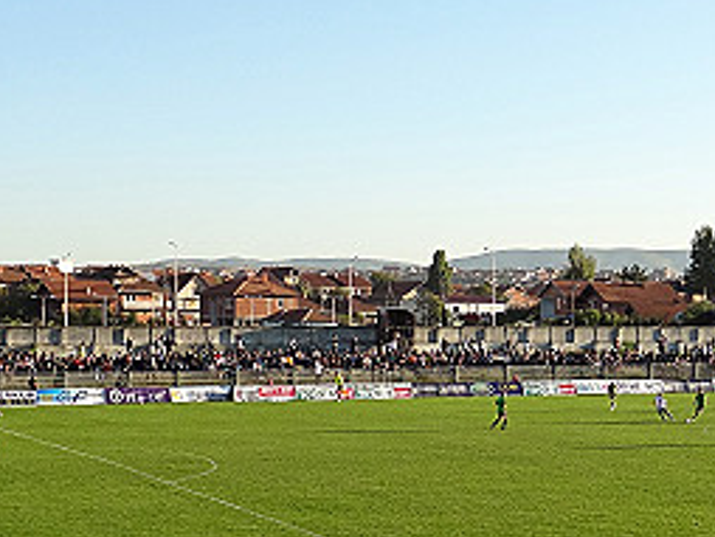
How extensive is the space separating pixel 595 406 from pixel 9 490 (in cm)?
4137

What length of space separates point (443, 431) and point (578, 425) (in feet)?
21.3

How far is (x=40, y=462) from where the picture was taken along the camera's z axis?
44.7 meters

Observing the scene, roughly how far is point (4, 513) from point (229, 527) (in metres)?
5.69

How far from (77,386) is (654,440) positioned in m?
34.3

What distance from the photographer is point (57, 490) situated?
1471 inches

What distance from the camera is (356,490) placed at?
37.5 meters

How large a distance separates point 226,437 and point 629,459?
620 inches

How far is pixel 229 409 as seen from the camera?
70.6m

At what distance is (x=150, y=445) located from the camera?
166 ft

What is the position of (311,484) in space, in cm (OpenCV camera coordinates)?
(-125, 583, 3857)

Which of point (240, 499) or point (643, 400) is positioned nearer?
point (240, 499)

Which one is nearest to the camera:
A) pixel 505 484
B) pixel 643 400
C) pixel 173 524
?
pixel 173 524

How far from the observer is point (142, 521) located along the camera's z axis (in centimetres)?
3177

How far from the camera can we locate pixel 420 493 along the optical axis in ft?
121

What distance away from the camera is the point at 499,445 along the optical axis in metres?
51.0

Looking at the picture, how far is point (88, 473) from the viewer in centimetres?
4149

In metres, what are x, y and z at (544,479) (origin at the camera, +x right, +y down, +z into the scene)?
(5.28, 5.97, 40.42)

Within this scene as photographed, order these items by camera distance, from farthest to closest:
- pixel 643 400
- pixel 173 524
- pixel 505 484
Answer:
pixel 643 400 → pixel 505 484 → pixel 173 524

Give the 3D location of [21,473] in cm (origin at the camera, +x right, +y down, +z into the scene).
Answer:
(-966, 591, 4140)

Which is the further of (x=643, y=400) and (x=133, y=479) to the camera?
(x=643, y=400)

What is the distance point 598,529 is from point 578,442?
2163 cm
